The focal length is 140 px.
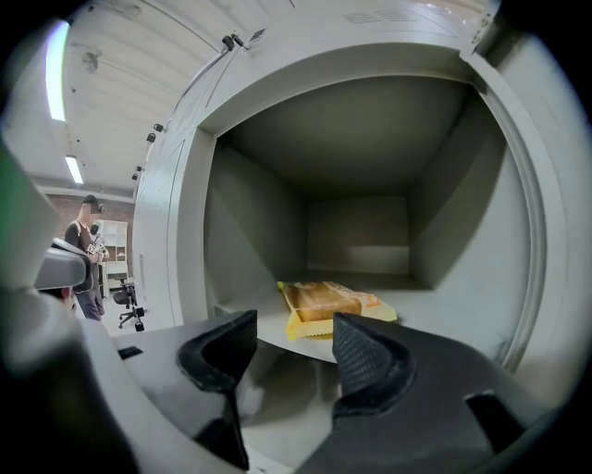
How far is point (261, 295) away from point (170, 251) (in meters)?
0.148

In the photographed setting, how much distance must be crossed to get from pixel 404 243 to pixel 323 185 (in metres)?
0.283

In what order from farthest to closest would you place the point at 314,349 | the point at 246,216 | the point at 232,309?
the point at 246,216, the point at 232,309, the point at 314,349

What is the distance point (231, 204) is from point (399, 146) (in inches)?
10.52

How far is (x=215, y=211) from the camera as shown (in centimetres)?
16.4

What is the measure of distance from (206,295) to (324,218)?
15.01 inches

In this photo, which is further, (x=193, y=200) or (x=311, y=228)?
(x=311, y=228)

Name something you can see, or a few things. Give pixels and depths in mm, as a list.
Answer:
- open locker [360,184]: 315 mm

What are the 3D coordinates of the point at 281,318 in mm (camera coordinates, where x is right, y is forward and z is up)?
(-17, 150, -92)

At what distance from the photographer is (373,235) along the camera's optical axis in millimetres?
378

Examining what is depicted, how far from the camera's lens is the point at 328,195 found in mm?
396

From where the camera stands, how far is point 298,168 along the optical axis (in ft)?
0.818

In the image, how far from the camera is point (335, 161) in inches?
8.79

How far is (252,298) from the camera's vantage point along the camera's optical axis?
20.1 centimetres

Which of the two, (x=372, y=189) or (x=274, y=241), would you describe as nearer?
(x=274, y=241)

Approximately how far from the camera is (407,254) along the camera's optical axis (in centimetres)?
33.5

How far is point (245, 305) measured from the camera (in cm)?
17.6

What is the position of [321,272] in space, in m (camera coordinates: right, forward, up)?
(0.076, 0.405, -0.099)
